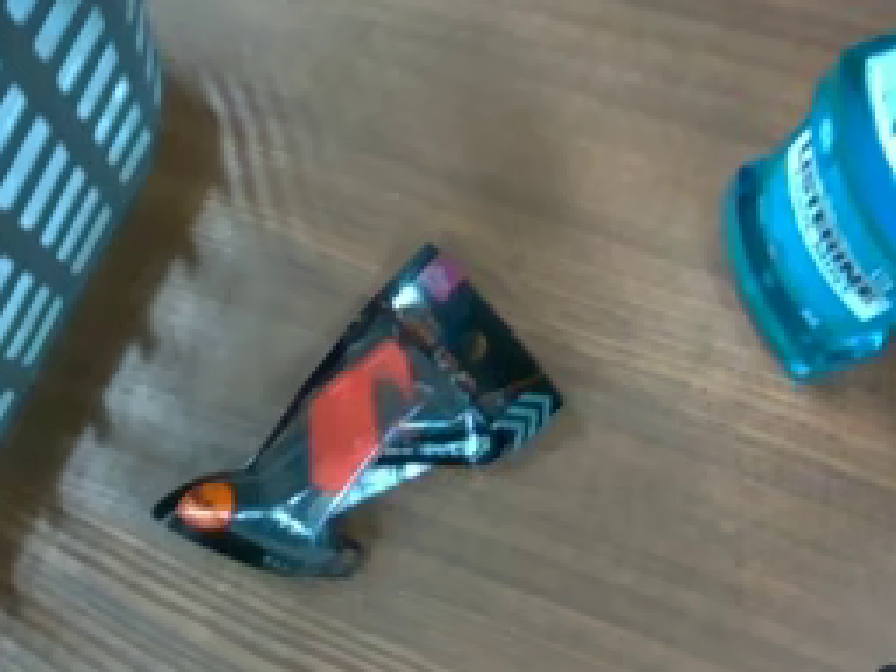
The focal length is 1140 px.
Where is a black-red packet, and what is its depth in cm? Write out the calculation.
Location: (432, 397)
Edges: (248, 562), (501, 320)
Span in the image = √((501 − 248)² + (562 − 320)²) = 350 px
Real span ≈ 12.4 cm
Distance from the camera = focal length × real span ÷ span in the image = 1140 × 12.4 ÷ 350 = 40.4 cm
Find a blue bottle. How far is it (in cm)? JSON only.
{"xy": [883, 211], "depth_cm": 29.2}
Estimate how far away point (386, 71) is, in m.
0.450
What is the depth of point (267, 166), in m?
0.448
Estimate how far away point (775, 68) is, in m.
0.431
